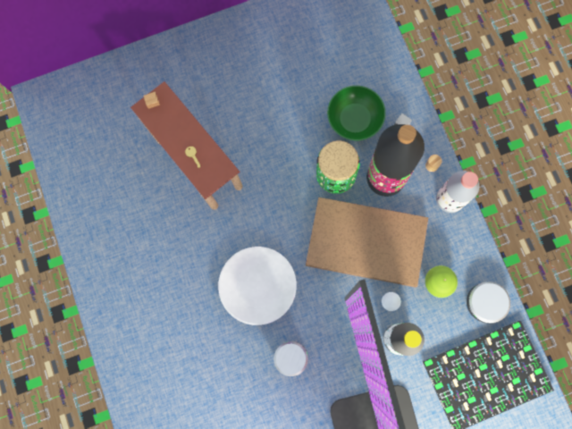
**the depth at the cylinder at pixel (433, 163), in m? Number only.**
1.36

**Which object, the box at pixel (367, 242) or the bottle at pixel (404, 339), has more distance to the camera?**
box

**What distance separates the point at (462, 379) from the camera, in m? Number only.**
1.29

**The can at pixel (488, 302) — depth, in m? Number only.**
1.30

